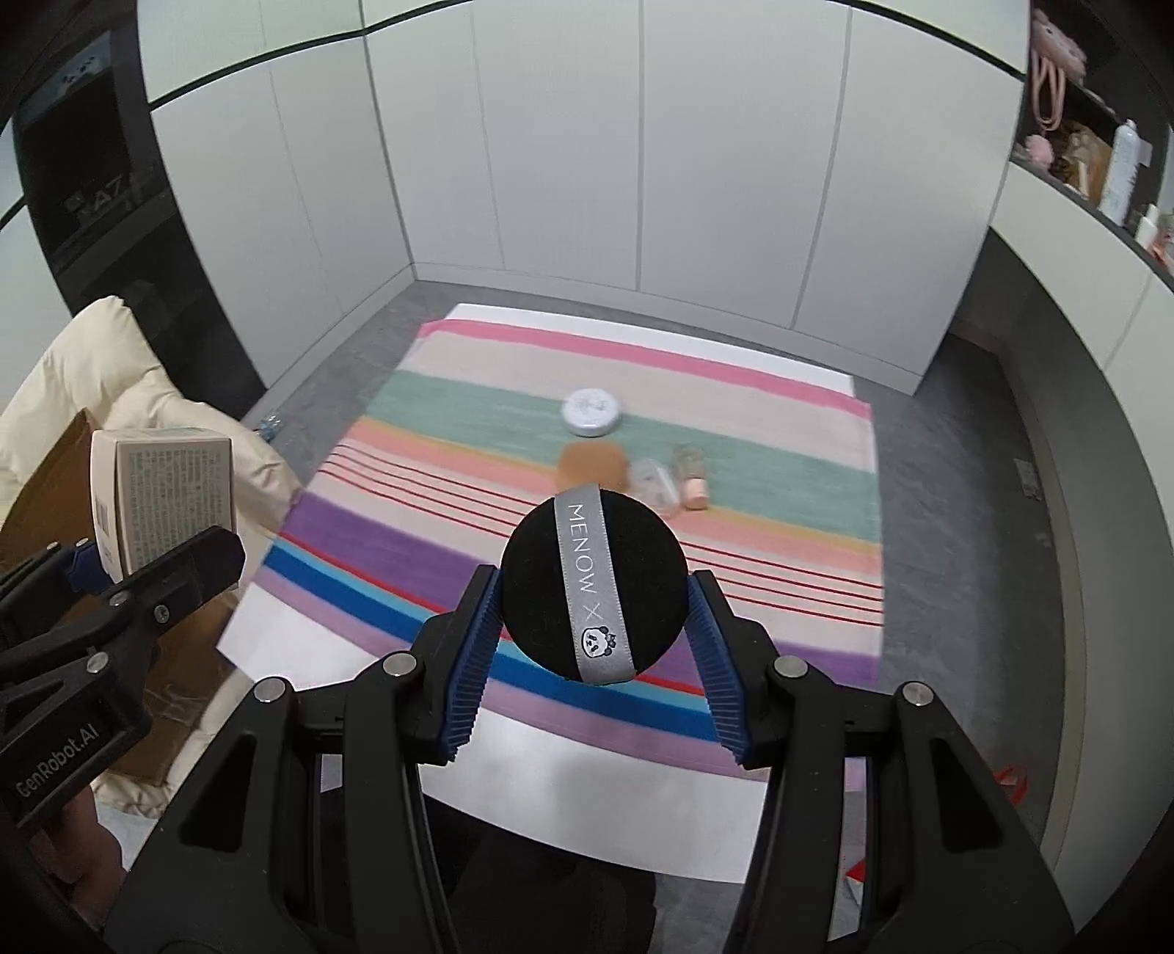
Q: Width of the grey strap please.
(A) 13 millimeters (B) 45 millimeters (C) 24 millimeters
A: A
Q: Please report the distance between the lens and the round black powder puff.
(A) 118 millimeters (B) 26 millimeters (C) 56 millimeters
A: A
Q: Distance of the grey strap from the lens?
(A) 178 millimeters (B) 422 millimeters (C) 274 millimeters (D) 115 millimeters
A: D
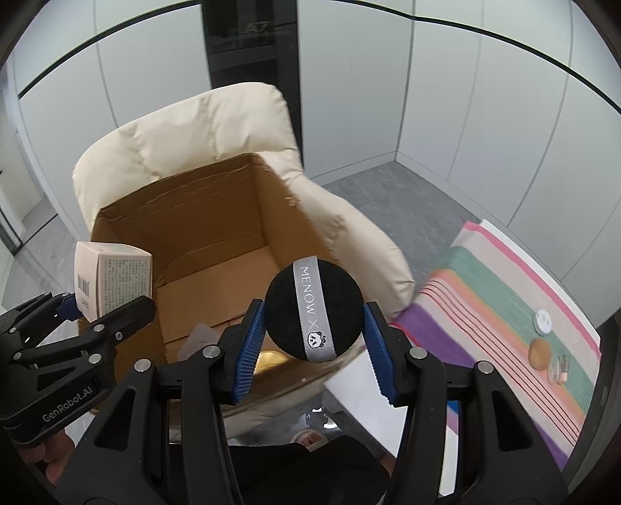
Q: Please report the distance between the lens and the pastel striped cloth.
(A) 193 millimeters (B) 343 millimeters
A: B
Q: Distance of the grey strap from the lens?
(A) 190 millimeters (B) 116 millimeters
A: B
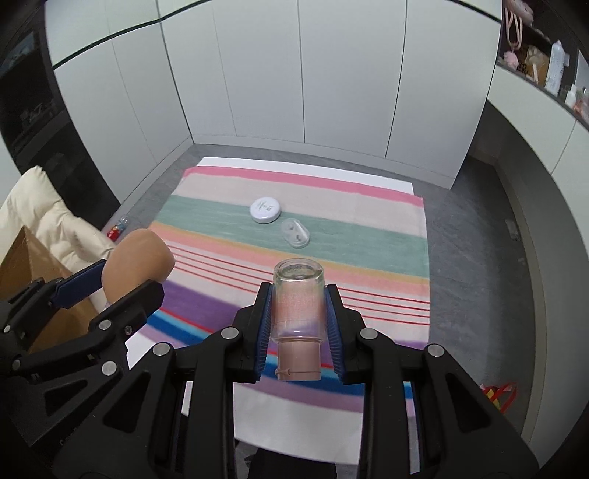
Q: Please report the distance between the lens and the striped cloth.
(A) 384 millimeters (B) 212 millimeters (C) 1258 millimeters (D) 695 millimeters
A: A
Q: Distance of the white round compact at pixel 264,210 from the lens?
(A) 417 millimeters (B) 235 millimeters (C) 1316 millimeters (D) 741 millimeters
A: A
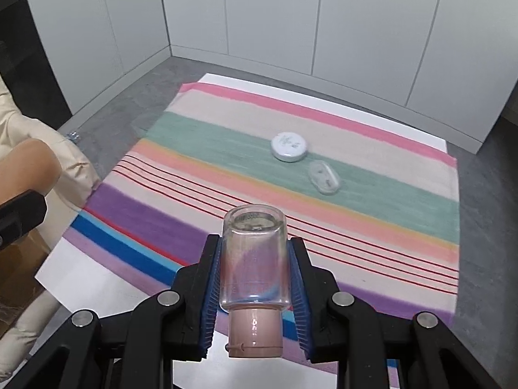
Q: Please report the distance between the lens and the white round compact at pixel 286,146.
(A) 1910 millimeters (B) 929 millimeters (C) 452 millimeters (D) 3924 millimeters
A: C
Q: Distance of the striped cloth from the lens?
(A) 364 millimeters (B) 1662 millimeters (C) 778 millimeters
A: A
